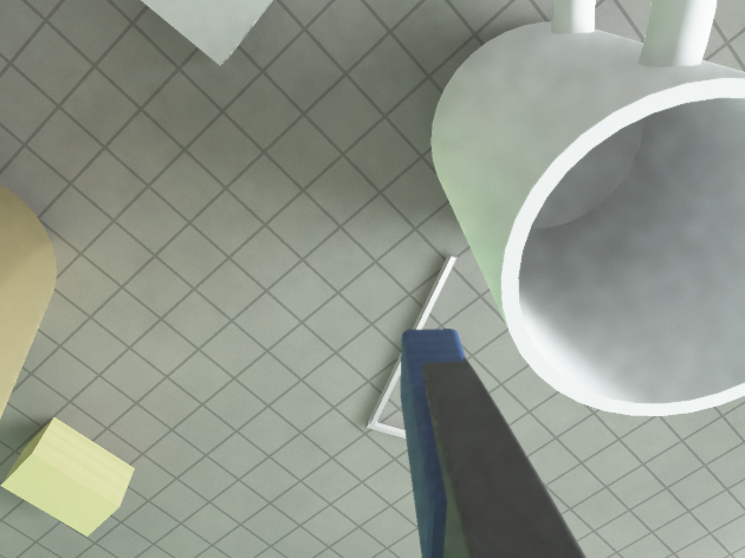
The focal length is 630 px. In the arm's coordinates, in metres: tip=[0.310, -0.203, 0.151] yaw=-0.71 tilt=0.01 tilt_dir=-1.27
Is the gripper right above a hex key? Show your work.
Hex key: pixel (396, 369)
Going straight down, the gripper lands at: (234, 170)
Error right in the image: about 0.051 m
Error up in the image: about -0.075 m
Image right, in the arm's axes = (cos(yaw), sin(yaw)) = (cos(-0.71), sin(-0.71)) = (0.758, -0.652)
Image up, in the arm's axes = (-sin(yaw), cos(yaw)) = (0.652, 0.758)
Move = error right * image right + error up * image up = 0.051 * (0.758, -0.652) + (-0.075) * (0.652, 0.758) = (-0.010, -0.090) m
Target = tip + move = (0.310, -0.203) + (-0.010, -0.090) = (0.300, -0.293) m
Length of the move = sqrt((-0.010)^2 + (-0.090)^2) = 0.091 m
Lined up (within 0.02 m)? 0.091 >= 0.02, so no
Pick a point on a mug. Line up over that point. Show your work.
Mug: pixel (637, 206)
Going straight down, the gripper lands at: (234, 170)
Error right in the image: about 0.118 m
Error up in the image: about -0.007 m
Image right, in the arm's axes = (cos(yaw), sin(yaw)) = (cos(-0.71), sin(-0.71)) = (0.758, -0.652)
Image up, in the arm's axes = (-sin(yaw), cos(yaw)) = (0.652, 0.758)
Move = error right * image right + error up * image up = 0.118 * (0.758, -0.652) + (-0.007) * (0.652, 0.758) = (0.085, -0.082) m
Target = tip + move = (0.310, -0.203) + (0.085, -0.082) = (0.395, -0.285) m
Length of the move = sqrt(0.085^2 + (-0.082)^2) = 0.118 m
Lined up already (within 0.02 m)? 0.118 >= 0.02, so no
